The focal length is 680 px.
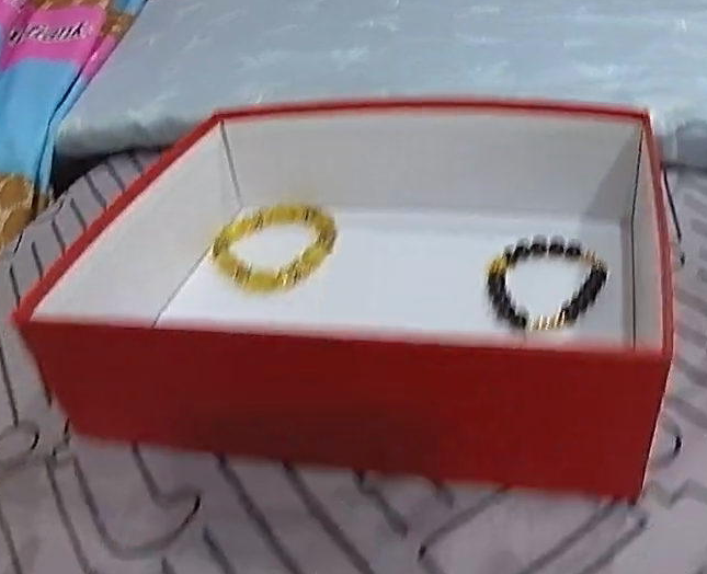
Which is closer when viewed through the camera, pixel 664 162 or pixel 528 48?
pixel 664 162

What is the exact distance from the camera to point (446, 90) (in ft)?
1.385

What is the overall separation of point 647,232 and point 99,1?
64.8 centimetres

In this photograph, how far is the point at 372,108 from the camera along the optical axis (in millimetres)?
345

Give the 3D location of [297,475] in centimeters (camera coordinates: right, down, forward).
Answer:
(-2.1, 6.6, 23.5)

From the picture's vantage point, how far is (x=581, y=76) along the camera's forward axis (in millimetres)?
422

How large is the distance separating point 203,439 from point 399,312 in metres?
0.104

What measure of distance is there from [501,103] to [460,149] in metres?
0.033

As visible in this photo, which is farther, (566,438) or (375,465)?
(375,465)

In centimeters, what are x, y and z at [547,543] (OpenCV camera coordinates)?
(6.0, 8.0, 19.5)

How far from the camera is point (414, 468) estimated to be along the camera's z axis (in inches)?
8.66

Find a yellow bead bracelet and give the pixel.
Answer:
(274,244)

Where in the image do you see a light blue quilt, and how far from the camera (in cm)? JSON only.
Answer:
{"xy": [658, 29], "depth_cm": 51.8}

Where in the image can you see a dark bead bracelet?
(545,283)

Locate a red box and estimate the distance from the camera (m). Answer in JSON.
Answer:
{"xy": [340, 401], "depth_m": 0.207}

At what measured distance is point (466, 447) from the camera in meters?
0.205

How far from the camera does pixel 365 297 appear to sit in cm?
31.3

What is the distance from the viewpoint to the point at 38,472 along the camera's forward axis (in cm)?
26.1

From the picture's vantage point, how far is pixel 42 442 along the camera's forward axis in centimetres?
27.6

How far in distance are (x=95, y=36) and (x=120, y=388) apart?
1.697 feet

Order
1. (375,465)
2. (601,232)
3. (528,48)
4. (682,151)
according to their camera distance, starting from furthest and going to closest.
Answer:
(528,48) → (682,151) → (601,232) → (375,465)
